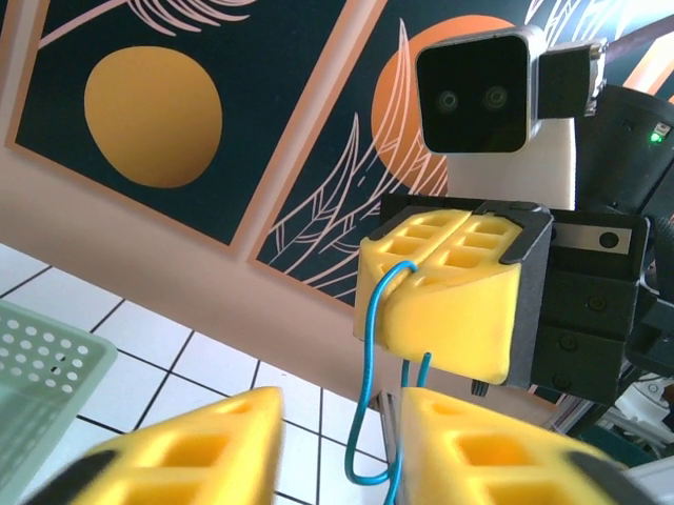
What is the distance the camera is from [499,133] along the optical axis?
0.503 feet

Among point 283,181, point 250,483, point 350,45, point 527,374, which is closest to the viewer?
point 250,483

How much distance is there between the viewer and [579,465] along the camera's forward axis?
6.0 centimetres

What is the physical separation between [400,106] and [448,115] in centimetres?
39.3

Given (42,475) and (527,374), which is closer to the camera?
(527,374)

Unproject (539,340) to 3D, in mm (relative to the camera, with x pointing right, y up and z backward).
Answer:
(77, -32, -155)

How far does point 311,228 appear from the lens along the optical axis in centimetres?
58.7

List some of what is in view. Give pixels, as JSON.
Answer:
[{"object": "blue cable", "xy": [365, 390]}]

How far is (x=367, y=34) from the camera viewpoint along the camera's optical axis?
498 mm

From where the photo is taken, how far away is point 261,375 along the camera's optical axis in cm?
56.4

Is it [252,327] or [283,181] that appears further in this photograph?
[252,327]

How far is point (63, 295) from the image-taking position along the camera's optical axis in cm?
50.6

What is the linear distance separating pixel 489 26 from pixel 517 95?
425 millimetres

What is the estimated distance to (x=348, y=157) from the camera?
55.1 centimetres

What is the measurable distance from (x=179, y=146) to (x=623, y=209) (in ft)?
1.65

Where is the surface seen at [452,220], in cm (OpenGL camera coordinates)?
(4.0, 1.2, -14.1)

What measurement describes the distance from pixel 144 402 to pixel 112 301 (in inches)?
6.64

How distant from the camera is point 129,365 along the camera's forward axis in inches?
18.30
